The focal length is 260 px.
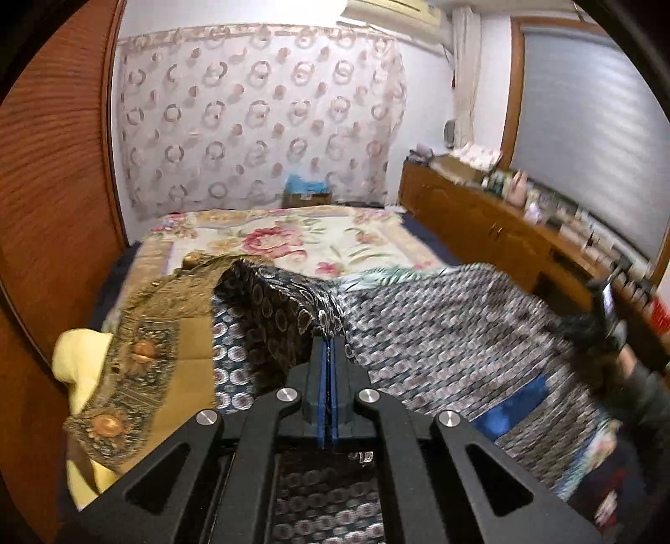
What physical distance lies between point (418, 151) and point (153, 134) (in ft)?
7.182

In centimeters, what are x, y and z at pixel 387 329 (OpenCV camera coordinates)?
(8.0, 6.6, 34.1)

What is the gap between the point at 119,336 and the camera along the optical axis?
0.231 metres

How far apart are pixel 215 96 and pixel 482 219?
6.745 feet

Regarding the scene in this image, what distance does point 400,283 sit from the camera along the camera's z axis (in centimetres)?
43.2

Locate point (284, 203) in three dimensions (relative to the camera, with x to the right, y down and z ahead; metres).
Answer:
(-0.344, -0.617, 1.973)

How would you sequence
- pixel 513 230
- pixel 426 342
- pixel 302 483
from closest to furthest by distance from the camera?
pixel 302 483 < pixel 426 342 < pixel 513 230

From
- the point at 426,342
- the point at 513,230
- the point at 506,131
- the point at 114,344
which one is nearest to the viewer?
the point at 114,344

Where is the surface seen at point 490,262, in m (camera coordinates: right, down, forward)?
(1.041, -0.122, 1.415)

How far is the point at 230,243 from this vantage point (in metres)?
1.044

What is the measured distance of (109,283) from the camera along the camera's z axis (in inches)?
26.40

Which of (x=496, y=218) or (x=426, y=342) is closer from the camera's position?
(x=426, y=342)

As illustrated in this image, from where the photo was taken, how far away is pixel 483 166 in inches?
60.25

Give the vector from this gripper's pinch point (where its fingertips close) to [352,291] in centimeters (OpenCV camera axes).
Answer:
(3.9, -1.9, 27.3)

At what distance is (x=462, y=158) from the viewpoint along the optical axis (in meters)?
1.612

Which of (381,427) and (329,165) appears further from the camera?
(329,165)

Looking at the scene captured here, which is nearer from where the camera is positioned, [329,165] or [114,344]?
[114,344]

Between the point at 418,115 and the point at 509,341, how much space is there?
2.307 metres

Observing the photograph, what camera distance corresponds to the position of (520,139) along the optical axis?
1.361 metres

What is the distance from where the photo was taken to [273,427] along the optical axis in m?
0.062

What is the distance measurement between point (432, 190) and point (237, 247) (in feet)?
5.252

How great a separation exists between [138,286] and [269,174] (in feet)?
4.885

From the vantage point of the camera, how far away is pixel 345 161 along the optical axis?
1.983 meters

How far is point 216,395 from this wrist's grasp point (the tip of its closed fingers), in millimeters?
128

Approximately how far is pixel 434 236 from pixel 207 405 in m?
1.409

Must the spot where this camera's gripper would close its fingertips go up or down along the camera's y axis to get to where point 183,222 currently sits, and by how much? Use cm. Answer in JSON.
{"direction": "up", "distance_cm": 32.2}

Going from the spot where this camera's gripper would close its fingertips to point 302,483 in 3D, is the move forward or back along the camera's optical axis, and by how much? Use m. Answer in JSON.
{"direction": "forward", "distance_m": 0.032}
